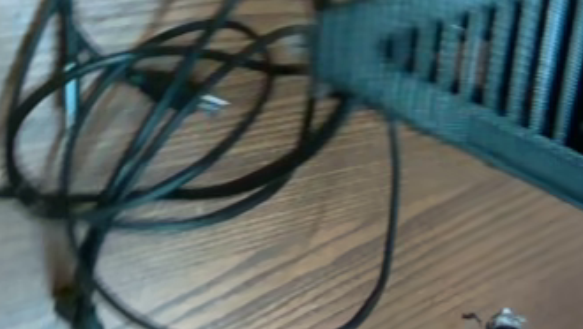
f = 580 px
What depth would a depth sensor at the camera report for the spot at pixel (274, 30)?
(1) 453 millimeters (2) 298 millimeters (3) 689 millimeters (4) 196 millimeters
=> 2
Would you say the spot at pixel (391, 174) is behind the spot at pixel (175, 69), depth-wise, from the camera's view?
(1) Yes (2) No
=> 1
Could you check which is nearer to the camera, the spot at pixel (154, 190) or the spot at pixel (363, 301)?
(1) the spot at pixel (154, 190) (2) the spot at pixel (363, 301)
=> 1
